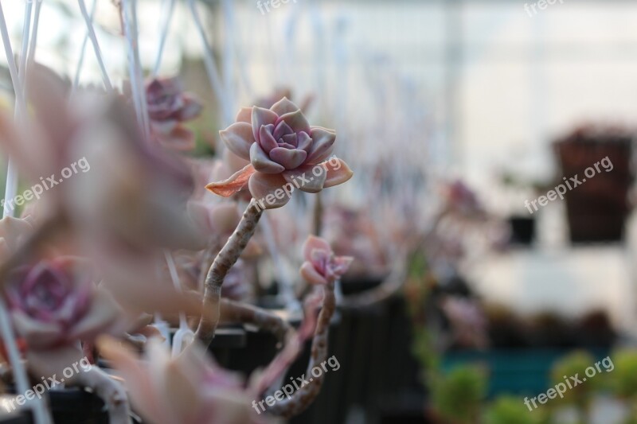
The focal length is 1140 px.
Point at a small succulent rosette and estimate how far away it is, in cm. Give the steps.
Position in the image: (322, 262)
Edge pixels: (303, 246), (340, 277)
Apparent span = √((340 - 303)² + (277 - 246)²) = 48 px
Physical span ≈ 3.3 cm
Distance = focal length · physical span / apparent span = 1140 · 3.3 / 48 = 78.4 cm
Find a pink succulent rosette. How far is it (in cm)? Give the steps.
Position in the image: (280, 153)
Edge pixels: (228, 147), (345, 163)
Apparent span = √((345 - 228)² + (163 - 147)²) = 118 px
Physical span ≈ 6.5 cm
Distance = focal length · physical span / apparent span = 1140 · 6.5 / 118 = 62.8 cm
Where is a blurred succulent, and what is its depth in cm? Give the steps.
Position in the image: (59, 311)
Edge pixels: (37, 263), (80, 357)
Apparent span = √((80 - 37)² + (357 - 263)²) = 103 px
Physical span ≈ 5.0 cm
Distance = focal length · physical span / apparent span = 1140 · 5.0 / 103 = 55.3 cm
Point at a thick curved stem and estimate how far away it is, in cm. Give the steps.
Position in the image: (223, 270)
Edge pixels: (199, 339), (253, 199)
Apparent span = √((253 - 199)² + (339 - 199)²) = 150 px
Physical span ≈ 8.4 cm
Distance = focal length · physical span / apparent span = 1140 · 8.4 / 150 = 63.8 cm
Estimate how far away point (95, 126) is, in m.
0.470
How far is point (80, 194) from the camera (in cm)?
46.9
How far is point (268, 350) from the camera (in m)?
0.995
